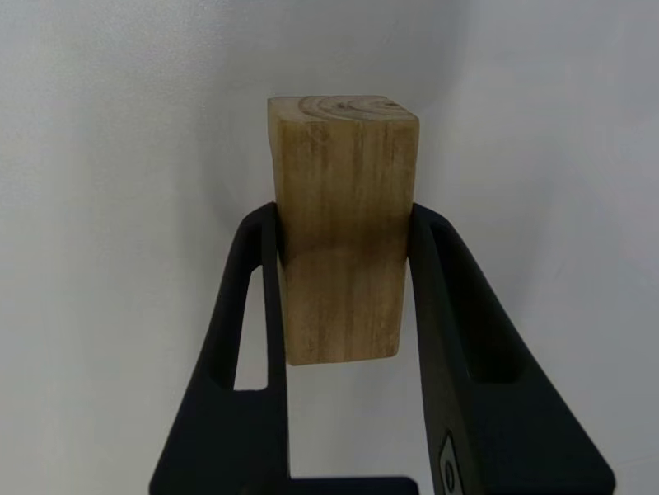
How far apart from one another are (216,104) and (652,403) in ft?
0.608

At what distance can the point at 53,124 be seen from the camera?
131mm

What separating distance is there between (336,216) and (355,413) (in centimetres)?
9.3

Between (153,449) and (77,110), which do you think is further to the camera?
(153,449)

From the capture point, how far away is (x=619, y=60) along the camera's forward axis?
0.480ft

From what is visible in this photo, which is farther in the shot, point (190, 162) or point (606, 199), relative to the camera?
point (606, 199)

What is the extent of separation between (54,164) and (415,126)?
0.093 m

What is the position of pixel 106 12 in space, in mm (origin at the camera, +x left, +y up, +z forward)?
(53, 56, 123)

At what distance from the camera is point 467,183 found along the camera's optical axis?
0.503 feet

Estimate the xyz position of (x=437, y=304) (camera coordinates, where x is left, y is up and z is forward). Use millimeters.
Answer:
(-18, -10, 91)

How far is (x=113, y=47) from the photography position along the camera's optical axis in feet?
0.414

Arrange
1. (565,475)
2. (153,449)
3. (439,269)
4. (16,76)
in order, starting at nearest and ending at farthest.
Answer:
(565,475), (439,269), (16,76), (153,449)

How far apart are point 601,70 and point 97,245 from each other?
5.76 inches

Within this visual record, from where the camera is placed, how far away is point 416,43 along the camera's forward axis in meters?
0.136

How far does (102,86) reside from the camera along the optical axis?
129 millimetres

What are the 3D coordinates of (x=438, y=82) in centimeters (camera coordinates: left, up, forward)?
(-2.9, 4.4, 14.1)

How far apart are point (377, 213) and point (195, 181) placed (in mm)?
56

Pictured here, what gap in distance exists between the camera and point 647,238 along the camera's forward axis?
17.0cm

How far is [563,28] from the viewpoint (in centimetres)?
14.1

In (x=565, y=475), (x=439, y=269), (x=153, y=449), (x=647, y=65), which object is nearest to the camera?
(x=565, y=475)

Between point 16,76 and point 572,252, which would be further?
point 572,252

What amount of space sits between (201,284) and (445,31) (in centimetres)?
9.5

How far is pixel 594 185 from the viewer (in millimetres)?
160
